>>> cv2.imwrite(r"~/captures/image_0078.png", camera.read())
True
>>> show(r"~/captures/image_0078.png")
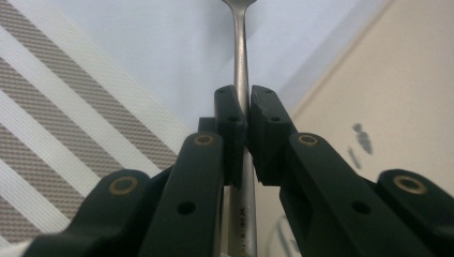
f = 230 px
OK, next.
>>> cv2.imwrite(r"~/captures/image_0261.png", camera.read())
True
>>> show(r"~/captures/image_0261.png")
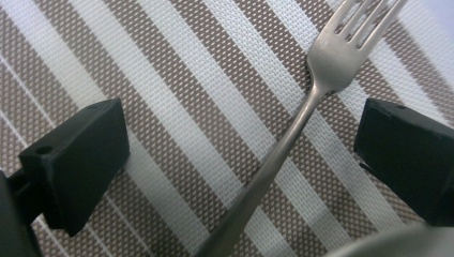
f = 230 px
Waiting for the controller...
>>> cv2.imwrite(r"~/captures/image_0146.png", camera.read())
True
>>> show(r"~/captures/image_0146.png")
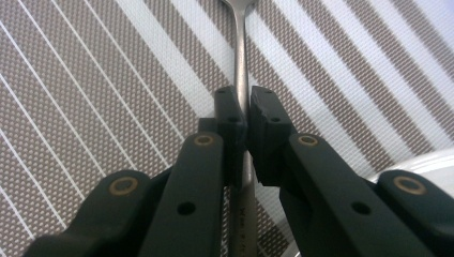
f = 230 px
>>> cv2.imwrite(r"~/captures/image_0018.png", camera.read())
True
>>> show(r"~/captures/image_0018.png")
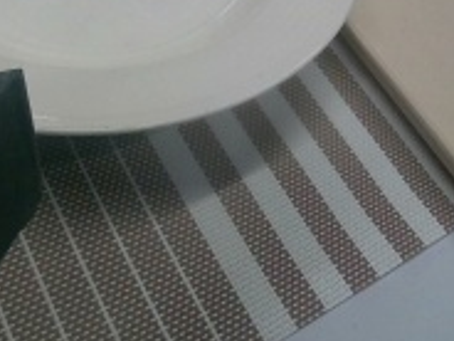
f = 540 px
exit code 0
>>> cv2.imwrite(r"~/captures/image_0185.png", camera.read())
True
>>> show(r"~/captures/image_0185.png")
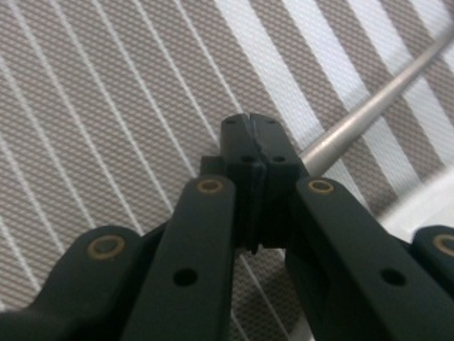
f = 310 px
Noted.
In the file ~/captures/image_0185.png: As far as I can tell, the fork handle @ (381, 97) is 11.3 cm from the camera.
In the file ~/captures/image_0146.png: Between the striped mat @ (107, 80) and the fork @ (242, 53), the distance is 6.5 cm.
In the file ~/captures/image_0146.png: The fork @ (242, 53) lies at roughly 11.3 cm from the camera.
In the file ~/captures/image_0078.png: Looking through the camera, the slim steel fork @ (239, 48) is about 11.3 cm away.
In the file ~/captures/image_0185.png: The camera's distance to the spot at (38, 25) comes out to 10.4 cm.
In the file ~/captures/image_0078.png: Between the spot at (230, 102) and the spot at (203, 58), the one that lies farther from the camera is the spot at (203, 58).
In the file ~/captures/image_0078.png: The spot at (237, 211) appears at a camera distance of 9.0 cm.
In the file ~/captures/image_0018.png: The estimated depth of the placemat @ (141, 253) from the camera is 17.2 cm.
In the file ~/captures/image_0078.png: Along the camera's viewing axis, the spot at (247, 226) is 8.9 cm out.
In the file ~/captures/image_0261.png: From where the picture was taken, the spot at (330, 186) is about 9.9 cm away.
